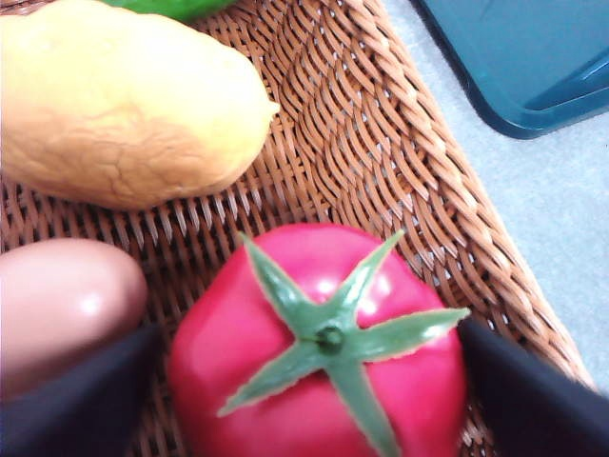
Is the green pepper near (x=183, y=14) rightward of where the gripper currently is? No.
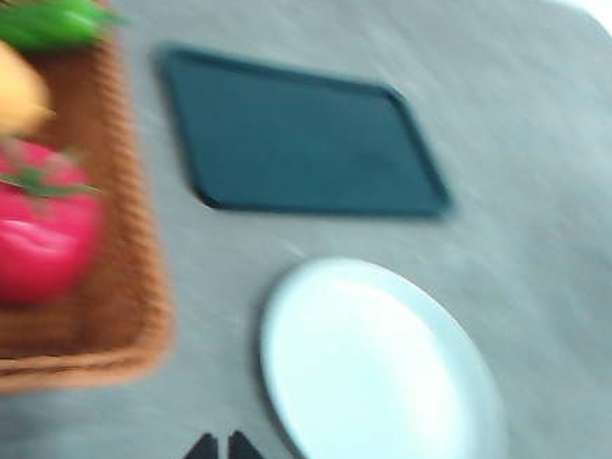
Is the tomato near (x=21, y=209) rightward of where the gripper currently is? No.
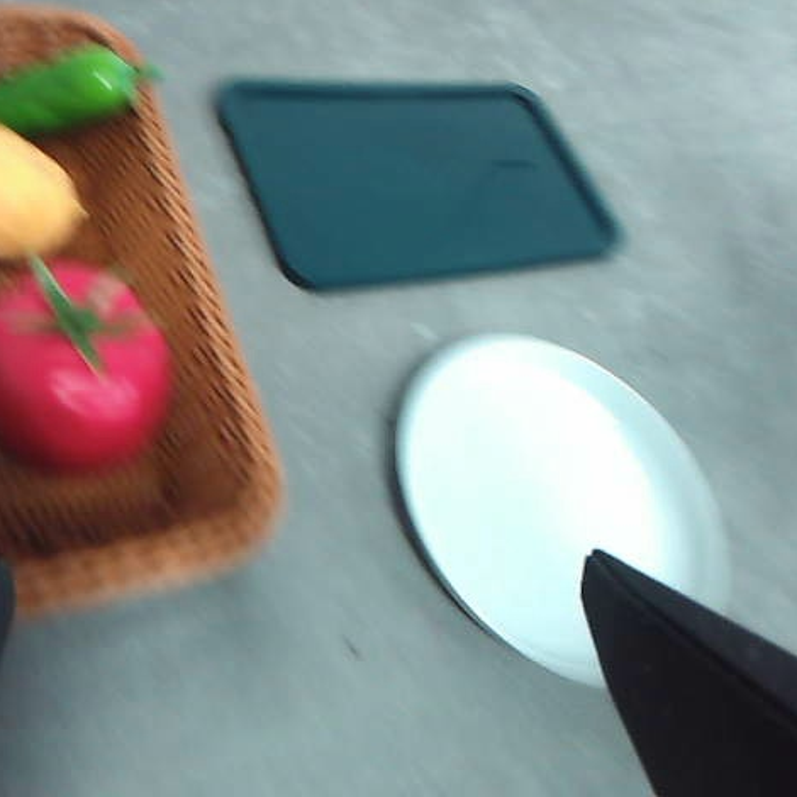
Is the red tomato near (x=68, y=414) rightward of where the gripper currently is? No.
